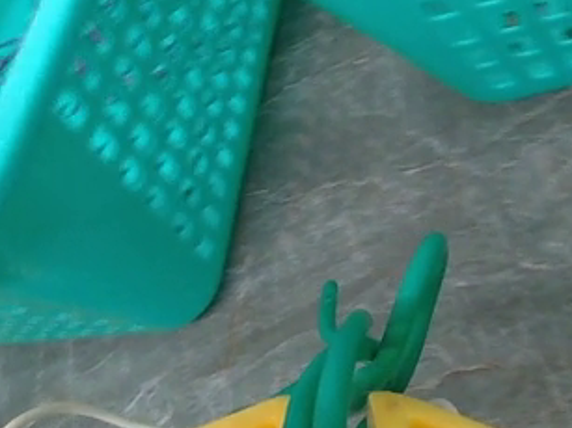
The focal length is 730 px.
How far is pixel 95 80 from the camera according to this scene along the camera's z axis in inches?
6.64

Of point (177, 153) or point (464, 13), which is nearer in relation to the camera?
point (464, 13)

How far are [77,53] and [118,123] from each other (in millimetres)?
22

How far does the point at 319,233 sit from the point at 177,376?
0.200ft

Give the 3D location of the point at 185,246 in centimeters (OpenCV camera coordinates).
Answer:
(-2.8, 0.9, 20.9)

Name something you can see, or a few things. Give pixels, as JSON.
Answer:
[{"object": "green cable", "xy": [416, 293]}]

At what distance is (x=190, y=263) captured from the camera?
213 millimetres

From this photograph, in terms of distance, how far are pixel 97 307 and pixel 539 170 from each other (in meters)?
0.12

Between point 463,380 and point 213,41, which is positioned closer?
point 463,380

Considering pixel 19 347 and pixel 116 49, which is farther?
pixel 19 347

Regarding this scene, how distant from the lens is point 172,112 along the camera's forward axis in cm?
20.3

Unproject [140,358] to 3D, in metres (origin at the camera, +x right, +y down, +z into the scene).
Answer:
(-0.046, 0.045, 0.240)

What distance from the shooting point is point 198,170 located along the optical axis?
0.22 m

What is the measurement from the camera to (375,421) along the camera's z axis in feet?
0.27

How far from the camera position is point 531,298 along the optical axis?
0.18m

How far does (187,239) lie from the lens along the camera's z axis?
0.21 meters

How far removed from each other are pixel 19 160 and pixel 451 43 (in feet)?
0.32

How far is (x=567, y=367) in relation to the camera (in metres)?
0.16
